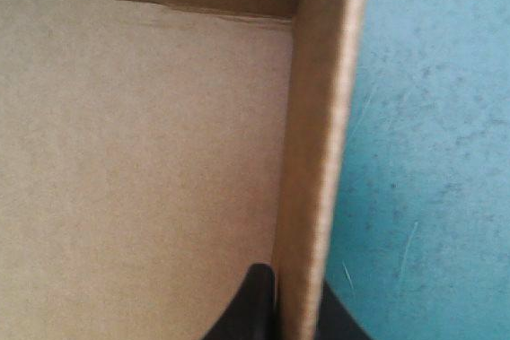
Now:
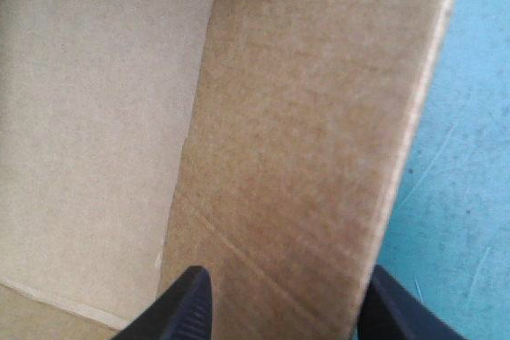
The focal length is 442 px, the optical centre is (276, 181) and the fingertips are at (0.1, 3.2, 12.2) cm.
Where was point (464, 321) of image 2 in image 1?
[397, 303]
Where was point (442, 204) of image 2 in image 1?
[365, 179]
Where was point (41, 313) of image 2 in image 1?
out of view
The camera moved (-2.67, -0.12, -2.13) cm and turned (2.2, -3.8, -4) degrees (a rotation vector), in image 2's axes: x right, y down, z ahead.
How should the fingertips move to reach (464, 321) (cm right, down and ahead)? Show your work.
Match in image 1: (397, 303)
Lens distortion: small
Corrected for the turn = (397, 303) rotated by (-2.2, 3.8, 4) degrees = (421, 334)
Disparity in x = 421 - 464 = -43 px
Pixels from centre = 421 - 276 = 145 px
Depth = (focal length * move right - pixels from centre * move ahead) / disparity = (442 * (-2.67) - 145 * (-2.13)) / (-43) = (-1180.14 - (-308.85)) / (-43) = -871.29 / (-43) = 20.3 cm
Right of the camera = (x - centre x) * depth / focal length = (464 - 276) * 20.3 / 442 = 8.6 cm
Down from the camera = (y - centre y) * depth / focal length = (321 - 181) * 20.3 / 442 = 6.4 cm
From the fingertips = (right, down, depth) - fingertips = (8.6, 6.4, 20.3) - (0.1, 3.2, 12.2) = (8.5, 3.2, 8.1) cm
Between the fingers? no
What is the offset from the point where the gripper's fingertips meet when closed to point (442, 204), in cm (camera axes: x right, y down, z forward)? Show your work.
Match in image 1: (365, 179)
Lens distortion: small
Corrected for the turn = (365, 179) rotated by (-2.2, 3.8, 4) degrees = (395, 203)
Disparity in x = 395 - 442 = -47 px
Pixels from centre = 395 - 276 = 119 px
Depth = (focal length * move right - pixels from centre * move ahead) / disparity = (442 * (-2.67) - 119 * (-2.13)) / (-47) = (-1180.14 - (-253.47)) / (-47) = -926.67 / (-47) = 19.7 cm
Right of the camera = (x - centre x) * depth / focal length = (442 - 276) * 19.7 / 442 = 7.4 cm
Down from the camera = (y - centre y) * depth / focal length = (204 - 181) * 19.7 / 442 = 1.0 cm
From the fingertips = (right, down, depth) - fingertips = (7.4, 1.0, 19.7) - (0.1, 3.2, 12.2) = (7.3, -2.2, 7.5) cm
Between the fingers? no
